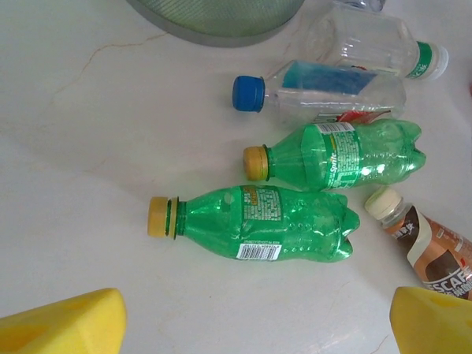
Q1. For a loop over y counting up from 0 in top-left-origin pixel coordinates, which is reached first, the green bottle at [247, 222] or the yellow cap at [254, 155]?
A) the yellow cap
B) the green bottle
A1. A) the yellow cap

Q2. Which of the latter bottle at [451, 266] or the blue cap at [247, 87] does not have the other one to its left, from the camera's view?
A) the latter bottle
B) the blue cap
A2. B) the blue cap

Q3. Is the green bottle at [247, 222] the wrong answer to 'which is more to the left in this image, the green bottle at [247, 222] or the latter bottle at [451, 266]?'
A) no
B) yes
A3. A) no

